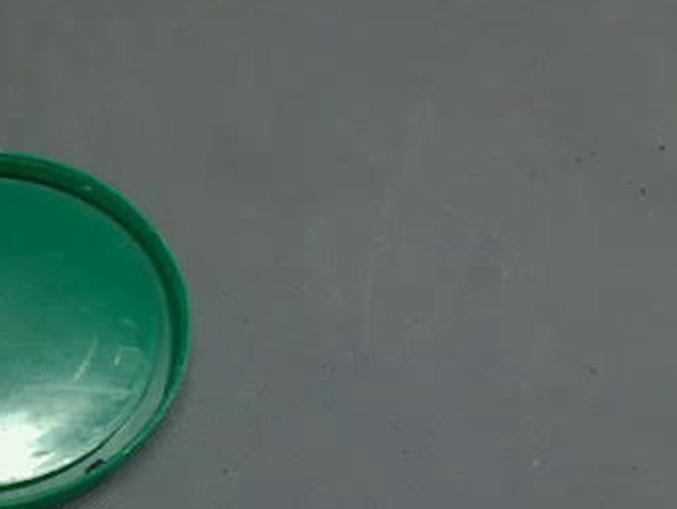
For this image, determine the depth of the surface at (474, 292).

Around 29.2 centimeters.

In terms of distance from the camera, by what margin does the surface at (460, 356) exceed the surface at (50, 507)?

Around 4.3 centimeters.

Check whether the surface at (122, 35) lies at a greater depth than the surface at (167, 321).

Yes.

So how far away from us is the surface at (216, 183) in this picture?

Around 29.6 centimeters.

How far back from the lens is the surface at (245, 33)?

Around 32.9 centimeters.

